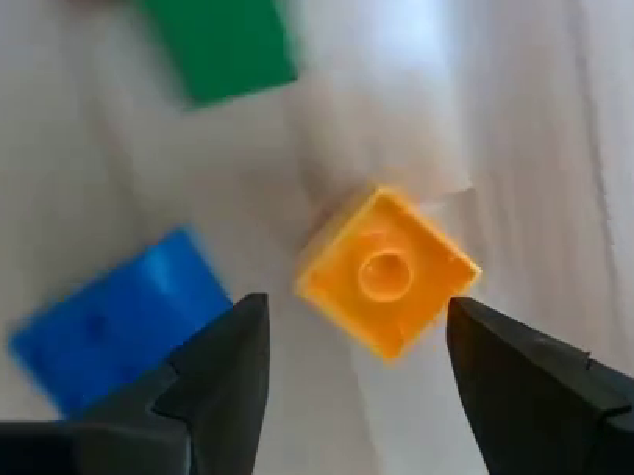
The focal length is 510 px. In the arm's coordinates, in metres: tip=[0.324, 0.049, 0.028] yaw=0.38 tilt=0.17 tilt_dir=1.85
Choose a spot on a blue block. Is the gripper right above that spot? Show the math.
Blue block: at (113, 335)
Spot straight below the gripper: (362, 297)
Error right in the image ≈ -0.060 m
Error up in the image ≈ -0.010 m
Image right, in the arm's axes = (cos(yaw), sin(yaw)) = (cos(0.38), sin(0.38)) = (0.929, 0.371)
Image up, in the arm's axes = (-sin(yaw), cos(yaw)) = (-0.371, 0.929)
Move = error right · image right + error up · image up = -0.060 · (0.929, 0.371) + (-0.010) · (-0.371, 0.929) = (-0.052, -0.032) m
Target = tip + move = (0.324, 0.049) + (-0.052, -0.032) = (0.272, 0.017) m
Length of the move = √((-0.052)² + (-0.032)²) = 0.061 m
Lined up (within 0.02 m)? 0.061 ≥ 0.02, so no
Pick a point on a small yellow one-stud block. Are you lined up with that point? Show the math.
Small yellow one-stud block: at (386, 271)
Spot straight below the gripper: (362, 297)
Error right in the image ≈ 0.006 m
Error up in the image ≈ 0.006 m
Image right, in the arm's axes = (cos(yaw), sin(yaw)) = (cos(0.38), sin(0.38)) = (0.929, 0.371)
Image up, in the arm's axes = (-sin(yaw), cos(yaw)) = (-0.371, 0.929)
Move = error right · image right + error up · image up = 0.006 · (0.929, 0.371) + 0.006 · (-0.371, 0.929) = (0.003, 0.008) m
Target = tip + move = (0.324, 0.049) + (0.003, 0.008) = (0.327, 0.057) m
Length of the move = √(0.003² + 0.008²) = 0.009 m
Lined up (within 0.02 m)? 0.009 < 0.02, so yes
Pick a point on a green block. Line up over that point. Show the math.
Green block: at (217, 24)
Spot straight below the gripper: (362, 297)
Error right in the image ≈ -0.033 m
Error up in the image ≈ 0.062 m
Image right, in the arm's axes = (cos(yaw), sin(yaw)) = (cos(0.38), sin(0.38)) = (0.929, 0.371)
Image up, in the arm's axes = (-sin(yaw), cos(yaw)) = (-0.371, 0.929)
Move = error right · image right + error up · image up = -0.033 · (0.929, 0.371) + 0.062 · (-0.371, 0.929) = (-0.054, 0.045) m
Target = tip + move = (0.324, 0.049) + (-0.054, 0.045) = (0.270, 0.094) m
Length of the move = √((-0.054)² + 0.045²) = 0.070 m
Lined up to begin with (within 0.02 m)? 0.070 ≥ 0.02, so no
